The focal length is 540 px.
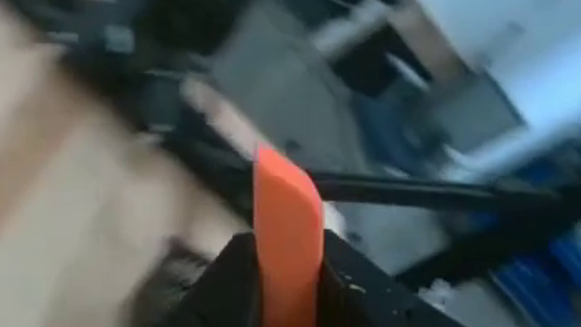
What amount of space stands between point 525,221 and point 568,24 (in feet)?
12.753

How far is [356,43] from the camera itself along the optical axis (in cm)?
371.3

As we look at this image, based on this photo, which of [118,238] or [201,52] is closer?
[118,238]

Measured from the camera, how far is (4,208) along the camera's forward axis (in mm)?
296

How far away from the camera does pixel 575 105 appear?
3926 mm

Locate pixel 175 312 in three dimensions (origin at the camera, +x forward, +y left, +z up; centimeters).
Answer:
(7.0, 1.5, -2.0)

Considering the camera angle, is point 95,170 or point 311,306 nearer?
point 311,306

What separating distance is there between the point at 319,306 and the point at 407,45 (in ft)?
12.669

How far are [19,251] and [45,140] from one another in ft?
0.314

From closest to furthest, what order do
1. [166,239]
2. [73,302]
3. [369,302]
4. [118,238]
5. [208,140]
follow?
[369,302], [73,302], [118,238], [166,239], [208,140]

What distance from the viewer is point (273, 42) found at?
3399 millimetres

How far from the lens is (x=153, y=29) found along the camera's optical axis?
0.422 metres

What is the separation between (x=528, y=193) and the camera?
50.0 cm

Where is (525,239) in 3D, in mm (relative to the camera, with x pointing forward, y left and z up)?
(518, -214, -70)

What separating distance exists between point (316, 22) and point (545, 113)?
174.9 cm

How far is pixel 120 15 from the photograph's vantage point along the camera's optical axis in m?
0.426

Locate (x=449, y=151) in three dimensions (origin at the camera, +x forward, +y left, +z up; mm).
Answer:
(3433, -966, 72)

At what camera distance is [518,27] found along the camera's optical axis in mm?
3908

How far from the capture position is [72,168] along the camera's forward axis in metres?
0.362

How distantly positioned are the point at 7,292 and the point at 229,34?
0.832 feet

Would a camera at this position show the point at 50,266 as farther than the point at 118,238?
No

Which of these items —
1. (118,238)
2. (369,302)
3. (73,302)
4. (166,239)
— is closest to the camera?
(369,302)

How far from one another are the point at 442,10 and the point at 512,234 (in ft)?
12.118
